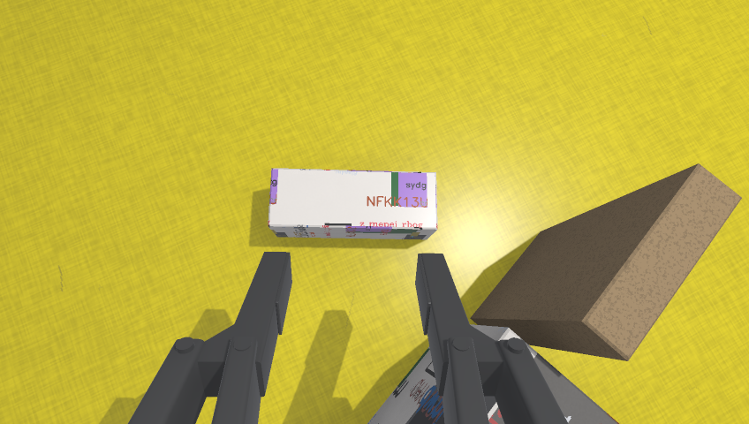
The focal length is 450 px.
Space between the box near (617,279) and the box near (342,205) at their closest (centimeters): 4.6
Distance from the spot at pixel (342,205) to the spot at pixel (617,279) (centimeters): 12.8
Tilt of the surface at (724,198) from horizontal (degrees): 0
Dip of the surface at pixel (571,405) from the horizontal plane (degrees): 0
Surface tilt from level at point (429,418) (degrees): 90
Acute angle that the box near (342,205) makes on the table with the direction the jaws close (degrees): 0
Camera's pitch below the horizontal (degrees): 77
